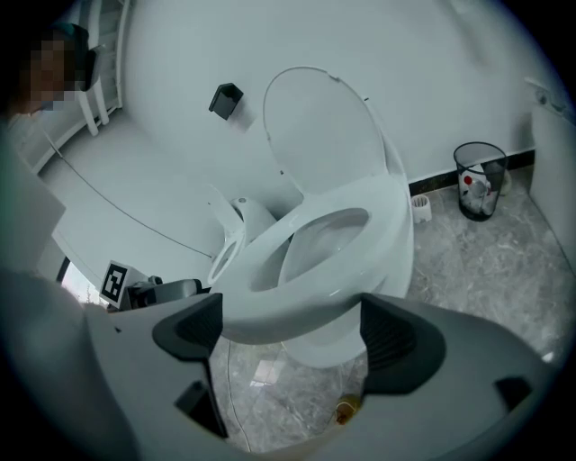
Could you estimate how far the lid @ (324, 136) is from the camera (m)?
0.353 m
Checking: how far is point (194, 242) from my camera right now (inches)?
49.0 in
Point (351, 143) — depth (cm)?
32.6 cm
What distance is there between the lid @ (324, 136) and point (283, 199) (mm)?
753 mm
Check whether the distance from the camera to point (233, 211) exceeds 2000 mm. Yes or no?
no
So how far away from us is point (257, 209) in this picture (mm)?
885 mm
